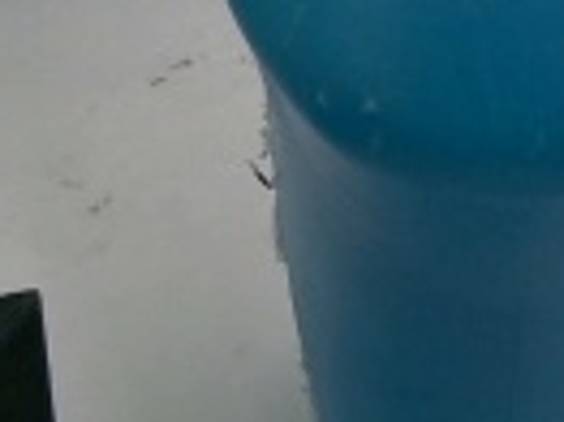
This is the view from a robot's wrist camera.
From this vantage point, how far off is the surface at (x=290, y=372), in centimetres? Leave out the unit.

21.3

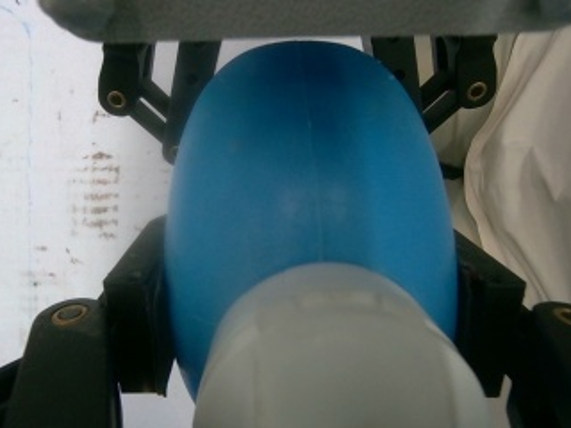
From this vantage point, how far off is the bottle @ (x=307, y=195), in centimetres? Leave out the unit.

6.9

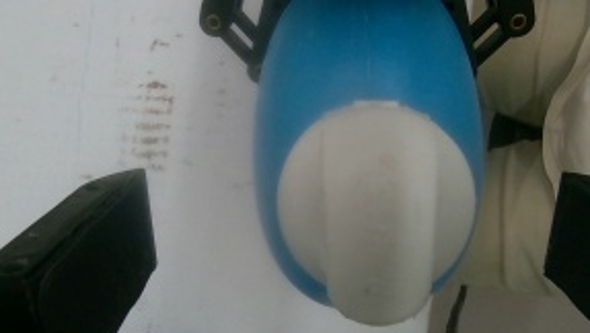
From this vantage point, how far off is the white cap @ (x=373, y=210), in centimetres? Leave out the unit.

6.9

